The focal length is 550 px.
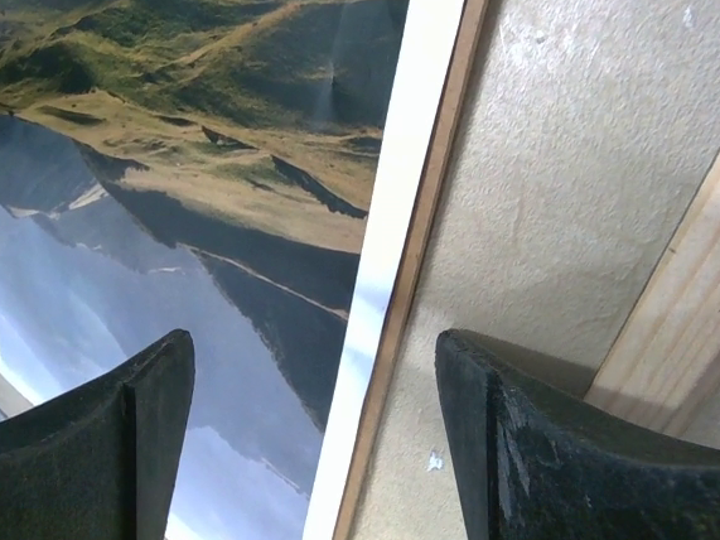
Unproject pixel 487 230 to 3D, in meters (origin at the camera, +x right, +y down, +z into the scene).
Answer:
(0.031, -0.010, 0.138)

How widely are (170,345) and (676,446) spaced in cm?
10.0

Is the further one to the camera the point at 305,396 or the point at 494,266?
the point at 305,396

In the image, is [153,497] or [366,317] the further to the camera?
[366,317]

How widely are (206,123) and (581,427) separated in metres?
0.146

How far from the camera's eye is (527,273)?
0.135 metres

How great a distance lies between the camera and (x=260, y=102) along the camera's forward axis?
16.2cm

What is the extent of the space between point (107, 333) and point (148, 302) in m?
0.051

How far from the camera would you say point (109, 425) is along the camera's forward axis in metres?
0.086

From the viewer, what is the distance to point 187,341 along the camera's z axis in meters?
0.136

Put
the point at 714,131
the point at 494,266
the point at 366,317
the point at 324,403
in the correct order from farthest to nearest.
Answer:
the point at 324,403
the point at 366,317
the point at 494,266
the point at 714,131

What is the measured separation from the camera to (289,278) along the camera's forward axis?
18.0 centimetres

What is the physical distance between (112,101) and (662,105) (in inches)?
7.15

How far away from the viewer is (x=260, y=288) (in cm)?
19.0

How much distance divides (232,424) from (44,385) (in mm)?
195

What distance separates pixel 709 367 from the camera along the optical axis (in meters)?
0.118

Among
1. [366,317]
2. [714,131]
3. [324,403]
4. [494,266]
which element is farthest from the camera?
[324,403]

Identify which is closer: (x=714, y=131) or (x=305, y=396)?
(x=714, y=131)

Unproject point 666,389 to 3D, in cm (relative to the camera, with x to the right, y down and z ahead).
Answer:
(6.7, 2.6, 12.4)

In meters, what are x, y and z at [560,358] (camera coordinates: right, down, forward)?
(0.049, 0.022, 0.137)

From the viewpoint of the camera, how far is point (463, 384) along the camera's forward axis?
124 mm

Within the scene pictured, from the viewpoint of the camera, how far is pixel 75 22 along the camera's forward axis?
20.1 centimetres

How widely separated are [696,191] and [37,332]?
13.64 inches
